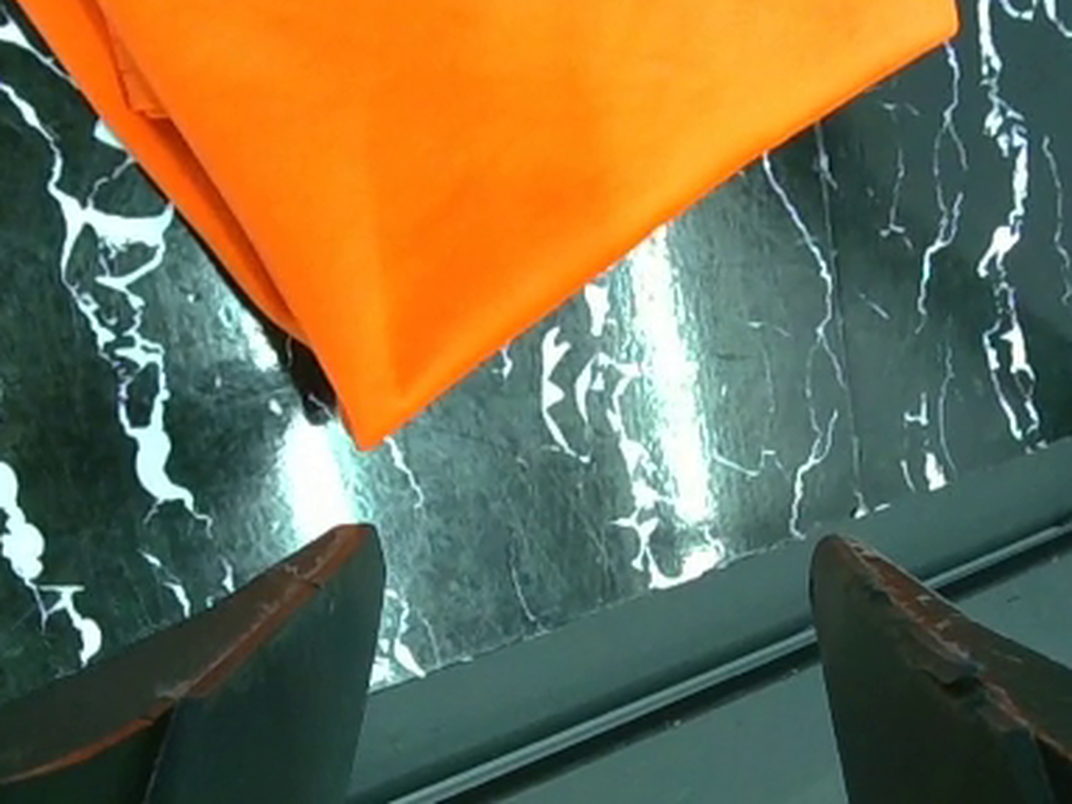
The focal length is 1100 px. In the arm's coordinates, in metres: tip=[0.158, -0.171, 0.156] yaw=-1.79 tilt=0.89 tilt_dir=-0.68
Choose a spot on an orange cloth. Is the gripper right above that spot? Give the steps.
Orange cloth: at (429, 7)
Spot straight below the gripper: (323, 441)
Gap right in the image ~ 0.018 m
Gap up in the image ~ 0.102 m
Image right, in the arm's axes = (cos(yaw), sin(yaw)) = (cos(-1.79), sin(-1.79)) = (-0.217, -0.976)
Image up, in the arm's axes = (-sin(yaw), cos(yaw)) = (0.976, -0.217)
Move = gap right * image right + gap up * image up = 0.018 * (-0.217, -0.976) + 0.102 * (0.976, -0.217) = (0.096, -0.040) m
Target = tip + move = (0.158, -0.171) + (0.096, -0.040) = (0.254, -0.211) m
Length of the move = sqrt(0.096**2 + (-0.040)**2) = 0.104 m
Lined up (within 0.02 m)? 0.104 >= 0.02, so no
